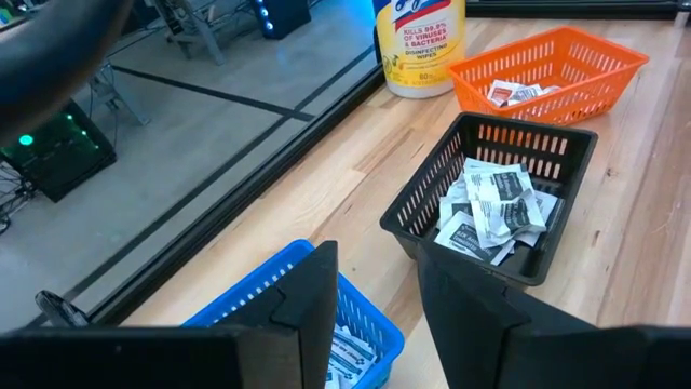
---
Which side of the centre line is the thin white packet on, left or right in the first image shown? Right.
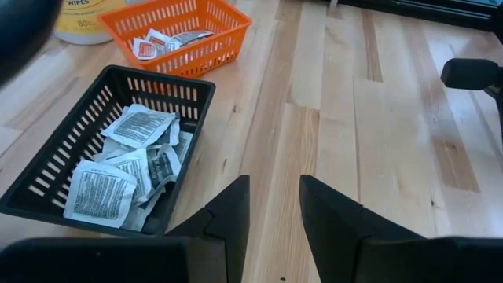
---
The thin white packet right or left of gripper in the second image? Left.
